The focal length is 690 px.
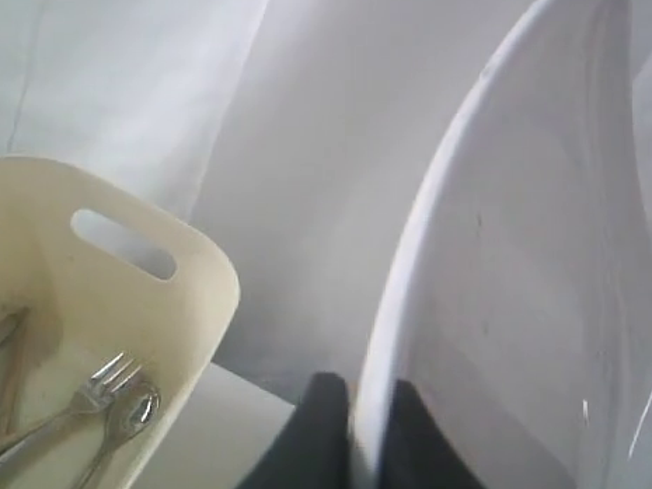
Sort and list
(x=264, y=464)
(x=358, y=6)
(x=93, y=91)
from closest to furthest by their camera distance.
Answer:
1. (x=264, y=464)
2. (x=358, y=6)
3. (x=93, y=91)

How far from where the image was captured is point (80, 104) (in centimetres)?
58.0

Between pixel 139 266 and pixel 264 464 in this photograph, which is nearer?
pixel 264 464

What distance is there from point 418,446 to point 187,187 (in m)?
0.520

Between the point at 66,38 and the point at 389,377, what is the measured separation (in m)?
0.526

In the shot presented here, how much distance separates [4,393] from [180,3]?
301 mm

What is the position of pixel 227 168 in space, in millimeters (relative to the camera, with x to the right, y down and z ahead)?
(-80, -62, 570)

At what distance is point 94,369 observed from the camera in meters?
0.537

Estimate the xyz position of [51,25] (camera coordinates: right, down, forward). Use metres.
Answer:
(-0.212, -0.169, 0.551)

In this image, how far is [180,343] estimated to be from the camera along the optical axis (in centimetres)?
52.3

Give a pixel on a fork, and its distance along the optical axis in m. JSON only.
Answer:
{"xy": [94, 398], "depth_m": 0.516}

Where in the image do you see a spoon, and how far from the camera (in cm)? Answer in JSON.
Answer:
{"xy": [131, 419], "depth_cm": 51.4}

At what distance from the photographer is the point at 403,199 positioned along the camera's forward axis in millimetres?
540

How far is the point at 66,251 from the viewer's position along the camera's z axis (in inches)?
19.85

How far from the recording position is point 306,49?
1.640ft

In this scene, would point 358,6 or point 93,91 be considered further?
point 93,91

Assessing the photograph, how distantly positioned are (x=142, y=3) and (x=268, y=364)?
328mm

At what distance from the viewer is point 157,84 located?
551 millimetres

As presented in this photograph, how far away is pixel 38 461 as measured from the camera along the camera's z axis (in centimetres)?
46.5

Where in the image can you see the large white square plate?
[520, 283]
